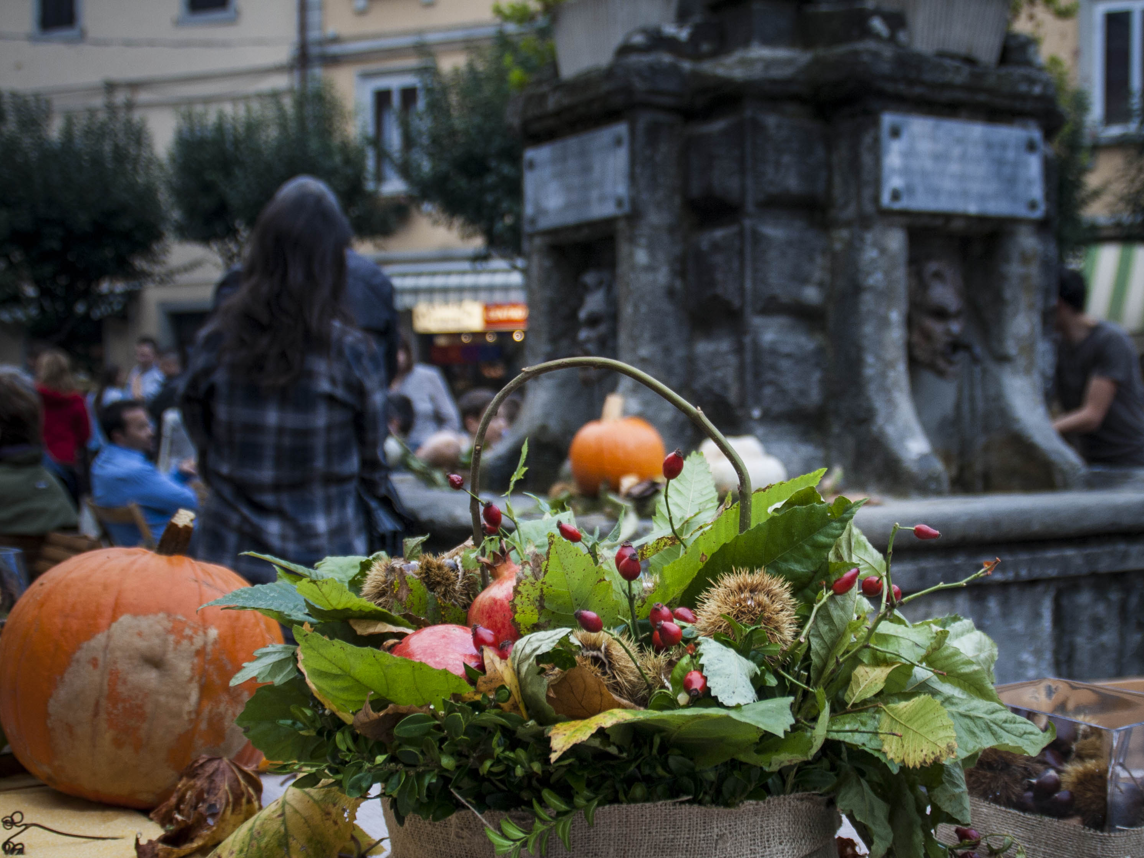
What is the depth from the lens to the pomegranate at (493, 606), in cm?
120.1
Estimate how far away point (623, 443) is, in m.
3.393
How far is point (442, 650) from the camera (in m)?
1.127
